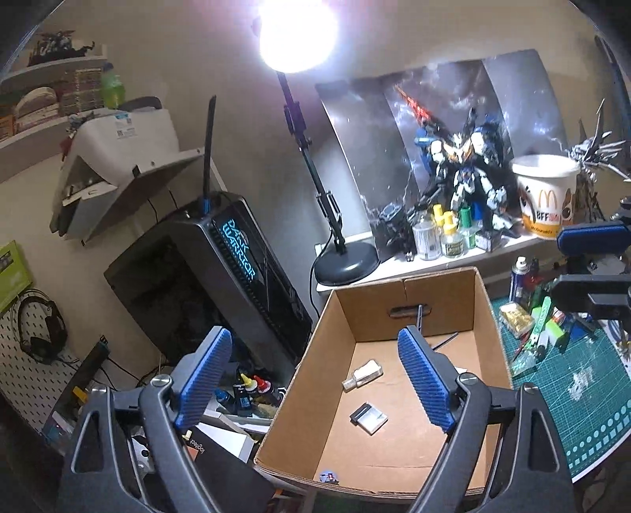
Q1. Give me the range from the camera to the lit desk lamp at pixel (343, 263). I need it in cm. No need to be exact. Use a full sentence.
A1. From where the picture was taken, the lit desk lamp at pixel (343, 263) is about 51 cm away.

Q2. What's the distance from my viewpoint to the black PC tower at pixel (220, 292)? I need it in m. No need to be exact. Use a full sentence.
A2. The black PC tower at pixel (220, 292) has a depth from the camera of 0.45 m.

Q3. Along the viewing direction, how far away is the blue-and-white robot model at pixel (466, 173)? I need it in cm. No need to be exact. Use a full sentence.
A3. The depth of the blue-and-white robot model at pixel (466, 173) is 37 cm.

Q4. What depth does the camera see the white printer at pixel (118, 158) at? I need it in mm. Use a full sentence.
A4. The camera sees the white printer at pixel (118, 158) at a depth of 321 mm.

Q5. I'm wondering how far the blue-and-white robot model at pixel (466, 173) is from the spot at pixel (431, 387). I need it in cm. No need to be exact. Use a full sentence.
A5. The spot at pixel (431, 387) and the blue-and-white robot model at pixel (466, 173) are 43 cm apart.

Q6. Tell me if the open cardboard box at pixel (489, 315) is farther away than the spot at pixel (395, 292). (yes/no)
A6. No.

